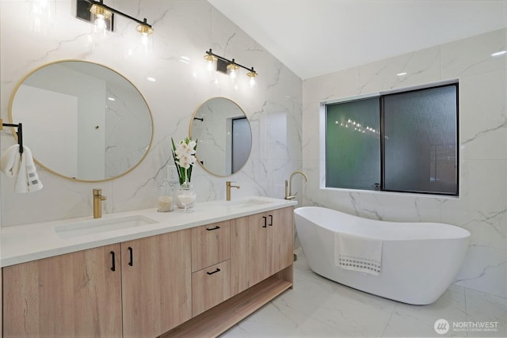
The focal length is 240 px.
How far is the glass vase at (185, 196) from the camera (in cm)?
187.8
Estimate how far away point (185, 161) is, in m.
1.856
